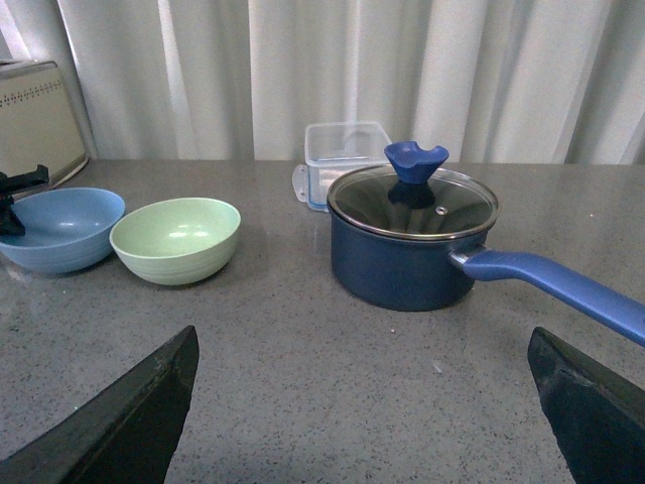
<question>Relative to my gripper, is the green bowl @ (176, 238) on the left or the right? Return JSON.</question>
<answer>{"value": "left"}</answer>
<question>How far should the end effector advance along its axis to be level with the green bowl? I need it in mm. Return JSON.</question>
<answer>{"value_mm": 351}</answer>
